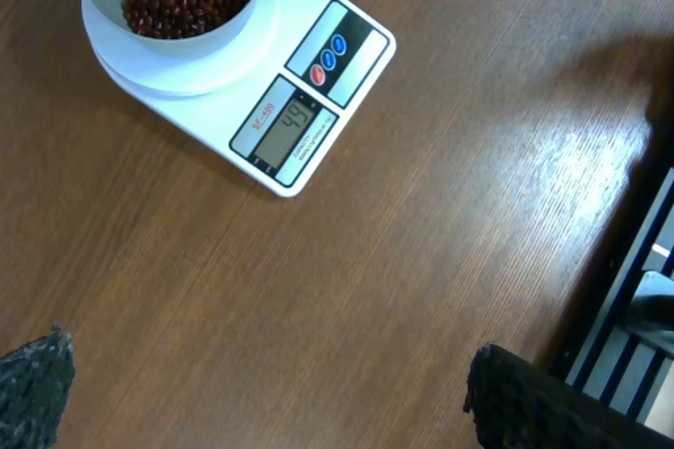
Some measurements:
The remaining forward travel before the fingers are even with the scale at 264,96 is 0.250 meters.
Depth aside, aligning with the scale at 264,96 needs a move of 0.010 meters left and 0.011 meters up.
